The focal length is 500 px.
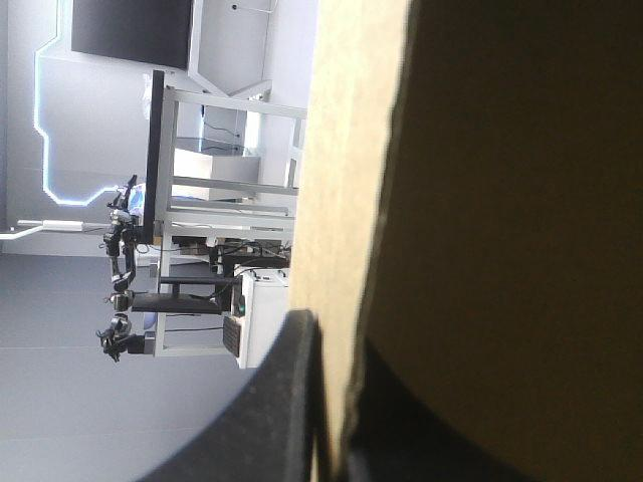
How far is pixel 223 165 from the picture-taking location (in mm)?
2767

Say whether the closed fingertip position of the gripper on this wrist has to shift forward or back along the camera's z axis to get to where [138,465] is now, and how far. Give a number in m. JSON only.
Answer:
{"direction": "forward", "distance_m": 1.675}

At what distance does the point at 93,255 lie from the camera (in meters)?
3.07

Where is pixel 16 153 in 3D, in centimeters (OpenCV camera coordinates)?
(-165.7, -34.6, 276.2)

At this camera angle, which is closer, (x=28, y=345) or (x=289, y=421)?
(x=289, y=421)

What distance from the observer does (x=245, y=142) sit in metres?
3.05

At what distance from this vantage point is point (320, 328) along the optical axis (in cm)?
10.3

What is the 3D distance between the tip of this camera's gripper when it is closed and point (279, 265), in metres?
1.77

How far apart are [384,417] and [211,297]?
1739 millimetres

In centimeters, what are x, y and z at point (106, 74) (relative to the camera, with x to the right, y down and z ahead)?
(-118.6, -79.5, 281.8)

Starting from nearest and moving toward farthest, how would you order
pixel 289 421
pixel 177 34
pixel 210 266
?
pixel 289 421 < pixel 210 266 < pixel 177 34

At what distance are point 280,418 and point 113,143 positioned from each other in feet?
10.13

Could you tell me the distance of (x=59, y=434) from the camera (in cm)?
184.3

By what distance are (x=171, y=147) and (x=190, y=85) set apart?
1.37 meters

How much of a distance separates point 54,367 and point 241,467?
2.46 meters

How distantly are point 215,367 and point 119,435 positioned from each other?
57.3cm

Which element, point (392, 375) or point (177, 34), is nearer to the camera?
point (392, 375)

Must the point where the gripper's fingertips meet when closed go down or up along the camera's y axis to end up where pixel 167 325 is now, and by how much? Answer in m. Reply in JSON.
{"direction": "down", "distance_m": 0.407}

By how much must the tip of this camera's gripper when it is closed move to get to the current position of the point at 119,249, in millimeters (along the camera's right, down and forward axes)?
(-657, 79, 1527)

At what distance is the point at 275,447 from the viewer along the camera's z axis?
0.216 ft

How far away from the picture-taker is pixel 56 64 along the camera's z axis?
8.988 feet

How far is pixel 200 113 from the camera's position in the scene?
296.8 centimetres

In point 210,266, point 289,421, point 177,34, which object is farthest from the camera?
point 177,34

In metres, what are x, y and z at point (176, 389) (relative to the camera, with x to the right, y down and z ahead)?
(-0.623, 0.763, 2.200)

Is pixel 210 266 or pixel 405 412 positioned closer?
pixel 405 412

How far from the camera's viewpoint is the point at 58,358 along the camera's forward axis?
7.255ft

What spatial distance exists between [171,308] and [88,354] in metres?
0.89
